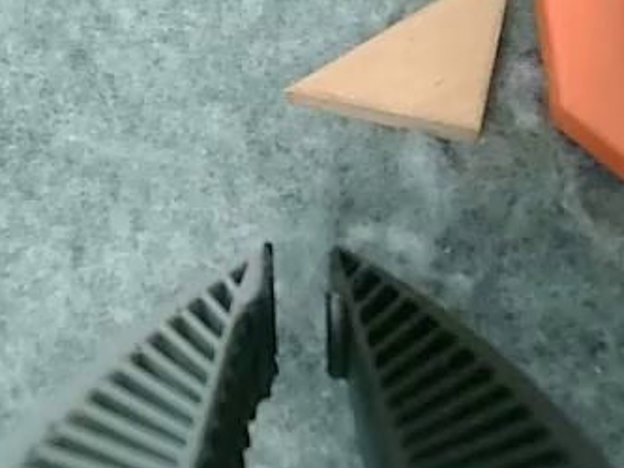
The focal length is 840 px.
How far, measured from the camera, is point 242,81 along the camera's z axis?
0.525 feet

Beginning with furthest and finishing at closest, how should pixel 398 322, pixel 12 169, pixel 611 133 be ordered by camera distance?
pixel 12 169 > pixel 611 133 > pixel 398 322

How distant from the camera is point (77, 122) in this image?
0.163 m

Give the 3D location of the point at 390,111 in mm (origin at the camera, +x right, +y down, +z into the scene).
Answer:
(13, -21, 143)

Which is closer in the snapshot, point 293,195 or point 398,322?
point 398,322

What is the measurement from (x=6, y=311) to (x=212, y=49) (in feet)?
0.200

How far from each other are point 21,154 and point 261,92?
4.7cm

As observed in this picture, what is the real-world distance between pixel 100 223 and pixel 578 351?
89mm

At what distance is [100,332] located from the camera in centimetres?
15.6

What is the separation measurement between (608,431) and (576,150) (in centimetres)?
4.9

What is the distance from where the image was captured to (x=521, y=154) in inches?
5.94

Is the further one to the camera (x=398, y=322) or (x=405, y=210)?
(x=405, y=210)

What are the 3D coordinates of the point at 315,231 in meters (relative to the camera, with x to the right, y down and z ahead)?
(0.001, -0.001, 0.154)

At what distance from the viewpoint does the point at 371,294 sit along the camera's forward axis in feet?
0.396

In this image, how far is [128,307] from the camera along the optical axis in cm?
15.6

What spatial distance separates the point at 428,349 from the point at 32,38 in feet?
0.343

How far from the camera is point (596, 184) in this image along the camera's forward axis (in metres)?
0.148

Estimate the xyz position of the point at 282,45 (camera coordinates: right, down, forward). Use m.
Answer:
(-0.006, -0.036, 0.160)

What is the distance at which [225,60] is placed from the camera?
0.161 meters

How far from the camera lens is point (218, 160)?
6.24 inches

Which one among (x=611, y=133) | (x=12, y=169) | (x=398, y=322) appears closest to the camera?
(x=398, y=322)

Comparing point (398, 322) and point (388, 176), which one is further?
point (388, 176)
